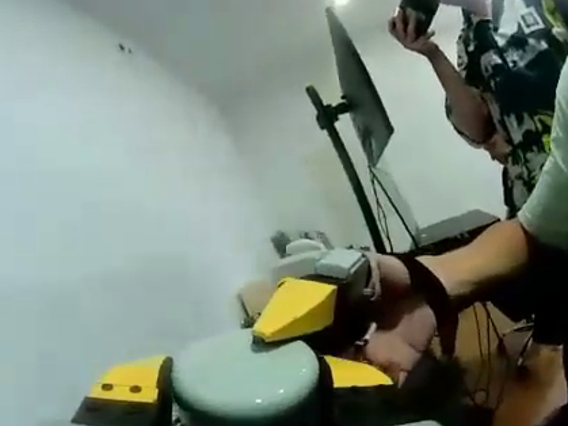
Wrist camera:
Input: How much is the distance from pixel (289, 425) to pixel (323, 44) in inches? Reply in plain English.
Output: The estimated distance from pixel (323, 44) to pixel (289, 425) is 106.5 inches.
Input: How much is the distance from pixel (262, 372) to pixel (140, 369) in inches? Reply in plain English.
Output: The estimated distance from pixel (140, 369) to pixel (262, 372) is 1.8 inches.
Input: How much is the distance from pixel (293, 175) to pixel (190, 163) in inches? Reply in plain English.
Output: The estimated distance from pixel (190, 163) to pixel (293, 175) is 43.0 inches.
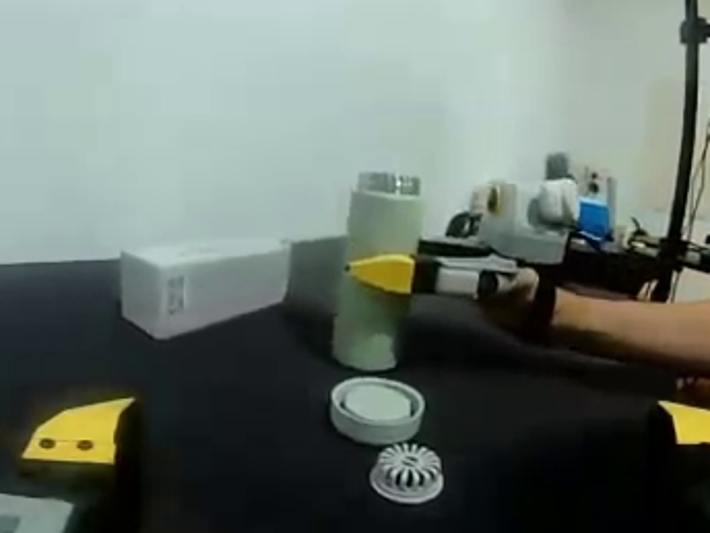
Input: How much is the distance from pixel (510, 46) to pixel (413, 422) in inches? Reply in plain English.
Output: The estimated distance from pixel (413, 422) to pixel (510, 46) is 63.1 inches.
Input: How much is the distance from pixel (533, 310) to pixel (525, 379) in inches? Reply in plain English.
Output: The estimated distance from pixel (525, 379) to pixel (533, 310) is 2.6 inches.
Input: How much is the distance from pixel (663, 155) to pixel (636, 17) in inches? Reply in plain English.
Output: The estimated distance from pixel (636, 17) to pixel (663, 155) is 31.3 inches.
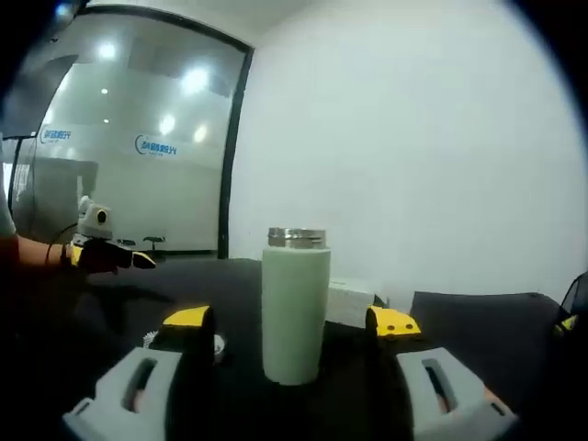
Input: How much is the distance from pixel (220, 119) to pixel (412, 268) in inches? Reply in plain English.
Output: The estimated distance from pixel (412, 268) to pixel (220, 119) is 48.2 inches.
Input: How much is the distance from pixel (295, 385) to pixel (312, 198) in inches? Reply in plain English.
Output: The estimated distance from pixel (312, 198) to pixel (295, 385) is 23.4 inches.
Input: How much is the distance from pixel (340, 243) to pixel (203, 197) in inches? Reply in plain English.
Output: The estimated distance from pixel (203, 197) to pixel (340, 243) is 30.5 inches.
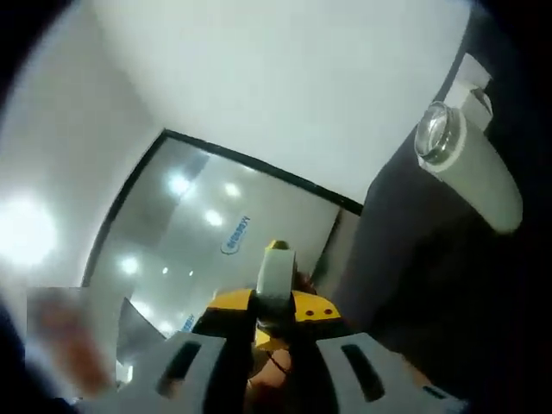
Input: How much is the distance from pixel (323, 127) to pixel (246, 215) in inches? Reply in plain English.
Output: The estimated distance from pixel (246, 215) to pixel (323, 127) is 24.9 inches.
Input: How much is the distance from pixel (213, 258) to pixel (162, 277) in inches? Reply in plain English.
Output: The estimated distance from pixel (162, 277) to pixel (213, 258) is 14.7 inches.
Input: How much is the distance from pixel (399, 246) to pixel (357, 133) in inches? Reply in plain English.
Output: The estimated distance from pixel (357, 133) to pixel (399, 246) is 17.7 inches.
